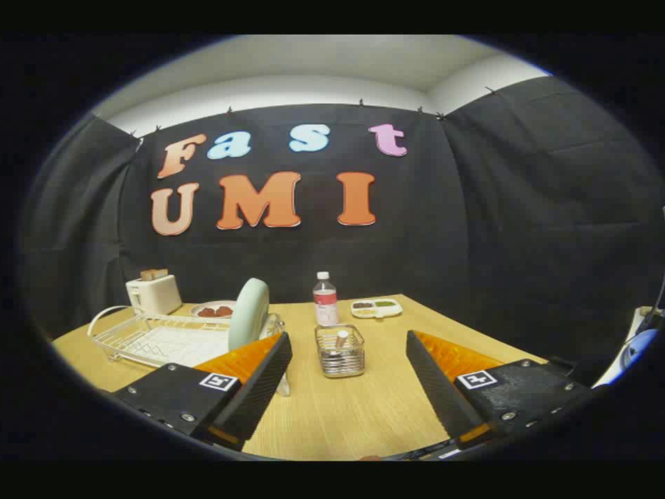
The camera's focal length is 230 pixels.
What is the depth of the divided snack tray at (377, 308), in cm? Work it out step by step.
Physical size ≈ 16.4 cm
Edge pixels: (350, 308), (402, 308)
Apparent size = 402 − 350 = 52 px
Distance = focal length × physical size ÷ apparent size = 230 × 16.4 ÷ 52 = 72.5 cm
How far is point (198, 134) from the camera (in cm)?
76.1
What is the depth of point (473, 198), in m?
0.85
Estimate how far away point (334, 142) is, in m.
0.84
